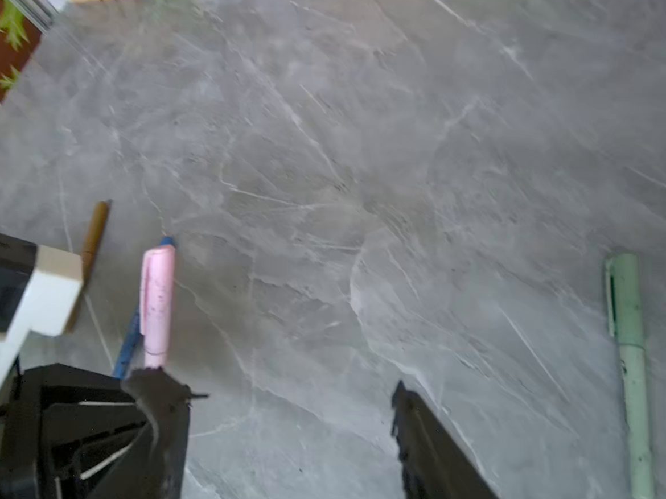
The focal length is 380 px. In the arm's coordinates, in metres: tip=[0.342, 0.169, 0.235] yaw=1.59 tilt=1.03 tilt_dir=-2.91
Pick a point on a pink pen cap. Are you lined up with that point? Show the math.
Pink pen cap: at (157, 276)
Going straight down, the gripper lands at: (386, 426)
Gap right in the picture ≈ -0.093 m
Gap up in the picture ≈ 0.065 m
Picture right, in the arm's axes = (cos(yaw), sin(yaw)) = (cos(1.59), sin(1.59)) = (-0.019, 1.000)
Picture up, in the arm's axes = (-sin(yaw), cos(yaw)) = (-1.000, -0.019)
Move = gap right * picture right + gap up * picture up = -0.093 * (-0.019, 1.000) + 0.065 * (-1.000, -0.019) = (-0.063, -0.094) m
Goal = tip + move = (0.342, 0.169) + (-0.063, -0.094) = (0.279, 0.075) m
Length of the move = sqrt((-0.063)^2 + (-0.094)^2) = 0.113 m
Lined up (within 0.02 m)? 0.113 >= 0.02, so no
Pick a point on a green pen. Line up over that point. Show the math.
Green pen: at (620, 272)
Going straight down, the gripper lands at: (386, 426)
Gap right in the picture ≈ 0.170 m
Gap up in the picture ≈ 0.084 m
Picture right, in the arm's axes = (cos(yaw), sin(yaw)) = (cos(1.59), sin(1.59)) = (-0.019, 1.000)
Picture up, in the arm's axes = (-sin(yaw), cos(yaw)) = (-1.000, -0.019)
Move = gap right * picture right + gap up * picture up = 0.170 * (-0.019, 1.000) + 0.084 * (-1.000, -0.019) = (-0.087, 0.168) m
Goal = tip + move = (0.342, 0.169) + (-0.087, 0.168) = (0.255, 0.337) m
Length of the move = sqrt((-0.087)^2 + 0.168^2) = 0.189 m
Lined up already (within 0.02 m)? 0.189 >= 0.02, so no
